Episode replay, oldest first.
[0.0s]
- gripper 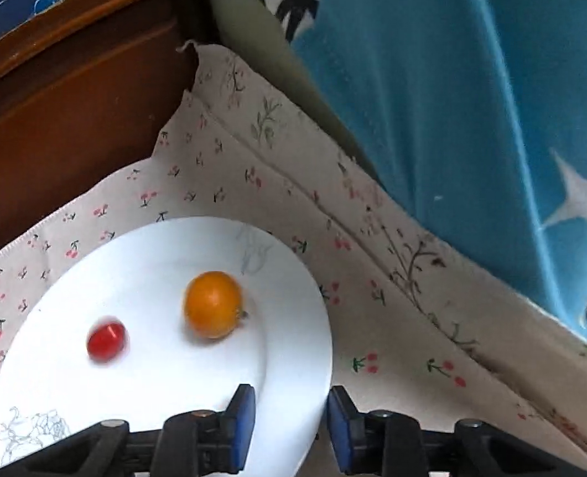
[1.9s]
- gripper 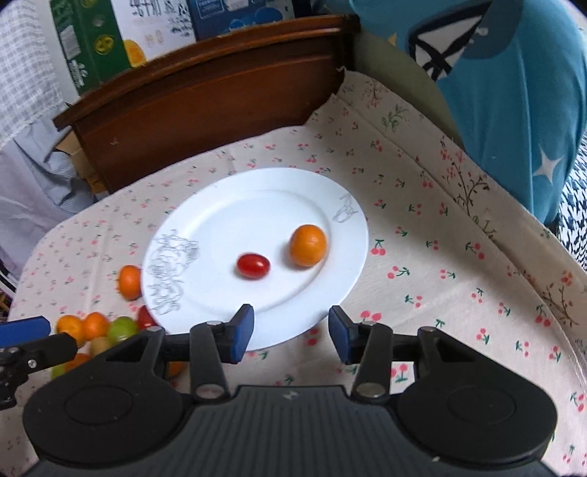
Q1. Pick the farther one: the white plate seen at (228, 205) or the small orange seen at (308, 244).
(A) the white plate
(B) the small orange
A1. A

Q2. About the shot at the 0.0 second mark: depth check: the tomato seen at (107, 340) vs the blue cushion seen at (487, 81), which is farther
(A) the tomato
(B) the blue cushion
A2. A

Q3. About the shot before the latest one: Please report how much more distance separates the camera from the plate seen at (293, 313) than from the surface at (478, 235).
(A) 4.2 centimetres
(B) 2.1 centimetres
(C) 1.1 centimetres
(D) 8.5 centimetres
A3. D

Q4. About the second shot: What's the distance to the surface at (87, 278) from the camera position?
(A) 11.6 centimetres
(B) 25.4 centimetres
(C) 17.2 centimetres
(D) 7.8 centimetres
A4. B

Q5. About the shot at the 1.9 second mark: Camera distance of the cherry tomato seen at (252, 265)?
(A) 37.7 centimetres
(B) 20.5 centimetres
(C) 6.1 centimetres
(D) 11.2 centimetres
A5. B

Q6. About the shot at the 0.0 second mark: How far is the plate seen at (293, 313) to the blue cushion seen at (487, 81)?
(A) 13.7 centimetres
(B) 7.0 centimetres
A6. A

